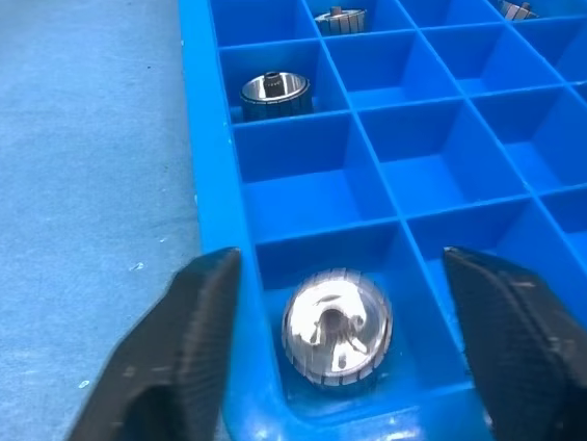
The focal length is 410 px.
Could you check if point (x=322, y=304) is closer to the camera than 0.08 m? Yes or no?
No
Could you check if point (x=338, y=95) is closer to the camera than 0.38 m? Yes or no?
Yes
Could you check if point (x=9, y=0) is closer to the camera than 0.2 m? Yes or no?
No
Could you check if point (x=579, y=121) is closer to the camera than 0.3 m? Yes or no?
Yes
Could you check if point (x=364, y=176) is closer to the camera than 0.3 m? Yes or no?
Yes
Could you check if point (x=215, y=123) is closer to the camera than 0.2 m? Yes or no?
Yes
